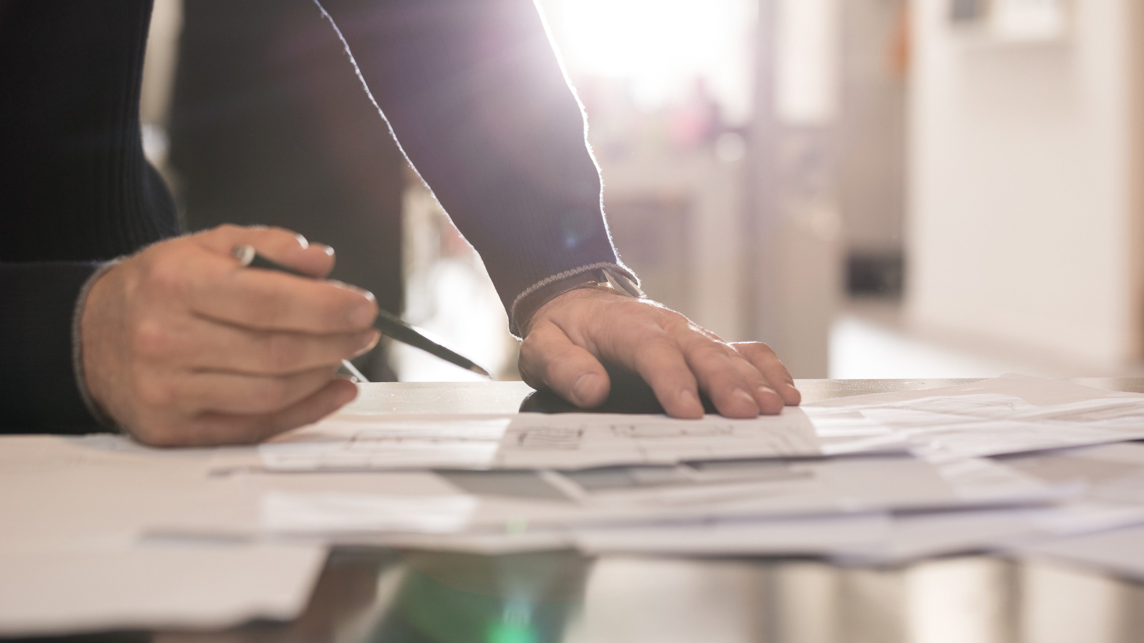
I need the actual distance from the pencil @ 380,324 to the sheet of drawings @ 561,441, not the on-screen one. Just about 9.4 cm.
